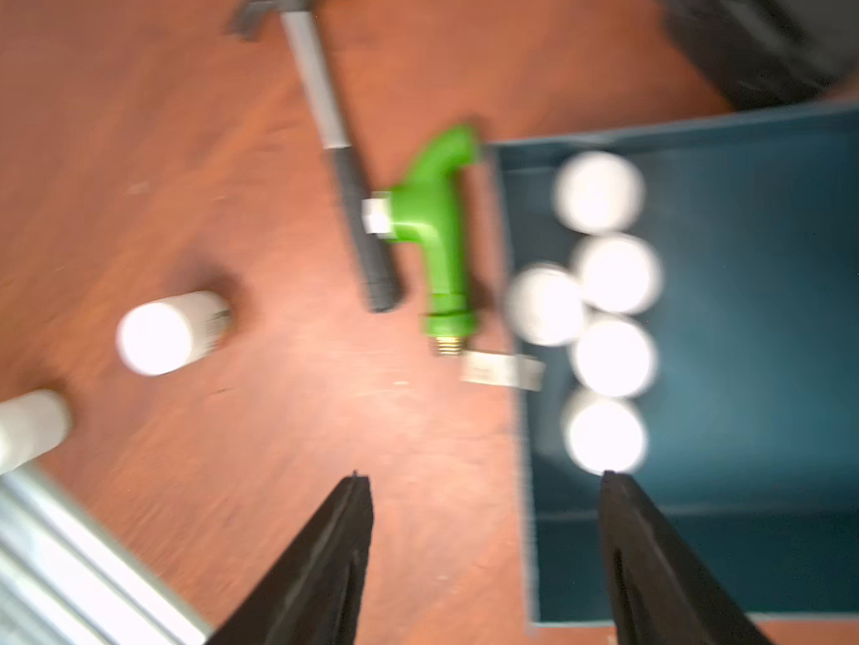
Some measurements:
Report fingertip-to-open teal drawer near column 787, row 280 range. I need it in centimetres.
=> 19.5 centimetres
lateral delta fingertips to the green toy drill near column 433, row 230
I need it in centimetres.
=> left: 3.0 centimetres
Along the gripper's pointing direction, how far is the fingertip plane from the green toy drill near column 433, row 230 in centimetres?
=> 12.6 centimetres
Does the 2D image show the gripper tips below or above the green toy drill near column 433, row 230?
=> below
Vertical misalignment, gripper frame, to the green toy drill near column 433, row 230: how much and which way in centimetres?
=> up: 1.0 centimetres
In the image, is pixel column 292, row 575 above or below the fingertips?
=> below
